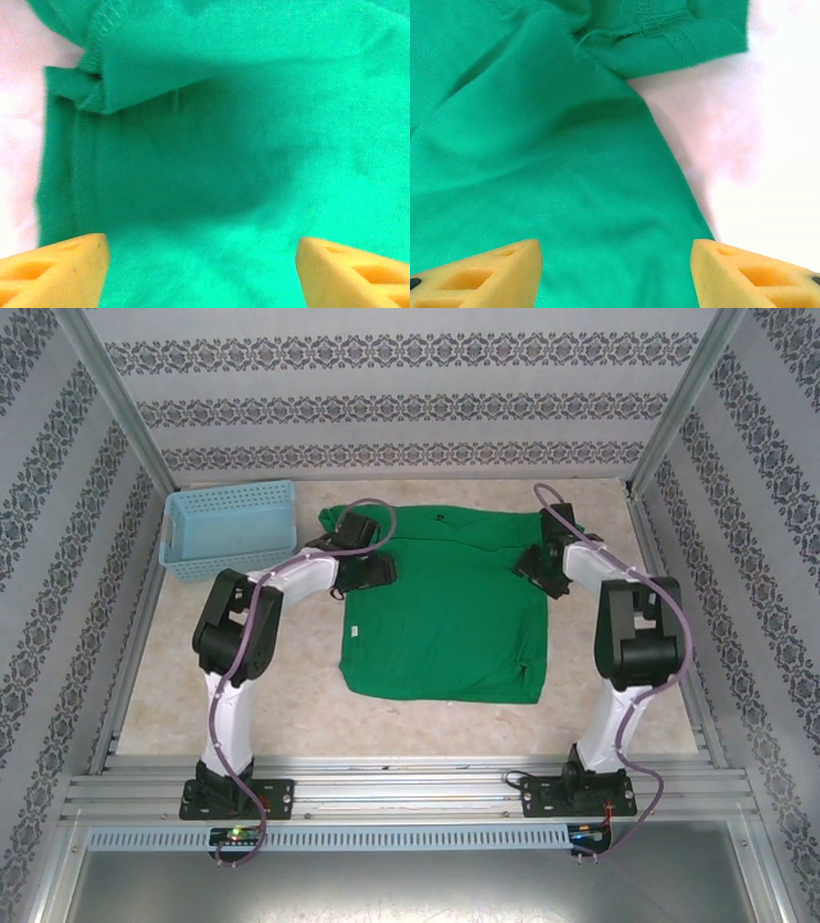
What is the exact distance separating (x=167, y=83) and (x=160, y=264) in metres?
0.08

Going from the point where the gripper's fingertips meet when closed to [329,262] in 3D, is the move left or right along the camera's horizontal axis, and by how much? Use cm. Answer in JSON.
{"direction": "right", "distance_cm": 3.6}

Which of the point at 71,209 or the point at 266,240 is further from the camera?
the point at 266,240

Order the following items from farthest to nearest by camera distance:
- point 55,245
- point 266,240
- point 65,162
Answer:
point 266,240
point 65,162
point 55,245

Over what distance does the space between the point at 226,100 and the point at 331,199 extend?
7.8 centimetres

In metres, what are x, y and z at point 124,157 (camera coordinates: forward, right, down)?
(0.107, -0.032, 0.001)

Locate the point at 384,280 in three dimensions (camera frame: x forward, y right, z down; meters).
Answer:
(0.070, 0.052, 0.035)

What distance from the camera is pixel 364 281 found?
6.2cm

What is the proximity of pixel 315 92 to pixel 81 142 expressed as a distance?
0.379 ft

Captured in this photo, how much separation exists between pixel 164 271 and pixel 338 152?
0.11 meters

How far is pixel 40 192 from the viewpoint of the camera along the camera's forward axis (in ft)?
0.33

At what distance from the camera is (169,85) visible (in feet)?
0.35

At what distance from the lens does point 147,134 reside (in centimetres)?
11.0

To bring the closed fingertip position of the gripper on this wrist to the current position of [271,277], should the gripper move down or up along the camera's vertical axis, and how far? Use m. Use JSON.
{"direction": "down", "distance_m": 0.027}

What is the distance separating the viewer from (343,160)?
137 millimetres

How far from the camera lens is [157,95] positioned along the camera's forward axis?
0.11m

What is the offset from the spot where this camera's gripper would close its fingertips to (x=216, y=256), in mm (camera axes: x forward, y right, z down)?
(25, 7, 13)

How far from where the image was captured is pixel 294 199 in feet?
0.42

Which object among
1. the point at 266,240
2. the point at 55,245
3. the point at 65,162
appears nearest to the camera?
the point at 55,245

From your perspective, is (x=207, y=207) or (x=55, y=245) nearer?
(x=55, y=245)

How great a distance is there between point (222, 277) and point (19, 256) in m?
0.08

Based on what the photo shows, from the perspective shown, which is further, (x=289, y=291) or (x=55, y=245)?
(x=289, y=291)

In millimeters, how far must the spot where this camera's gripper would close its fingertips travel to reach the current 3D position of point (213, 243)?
26

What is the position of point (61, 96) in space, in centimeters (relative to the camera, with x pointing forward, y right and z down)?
(9.9, -5.5, -2.4)

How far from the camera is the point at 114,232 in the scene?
0.11 m

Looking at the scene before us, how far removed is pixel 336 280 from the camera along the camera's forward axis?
0.07 metres

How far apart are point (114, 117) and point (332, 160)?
113mm
